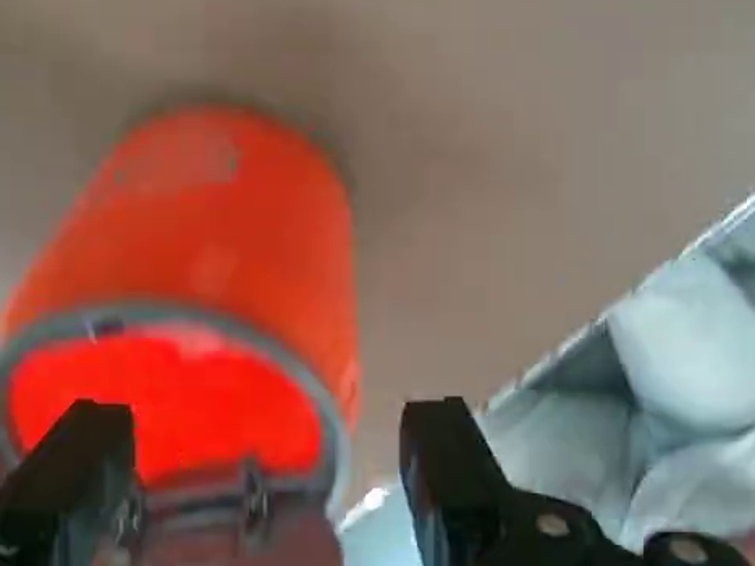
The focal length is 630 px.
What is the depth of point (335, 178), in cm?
40.7
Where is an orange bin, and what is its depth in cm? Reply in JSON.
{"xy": [186, 298], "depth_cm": 23.8}
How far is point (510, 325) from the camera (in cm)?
48.9
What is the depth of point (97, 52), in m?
0.388
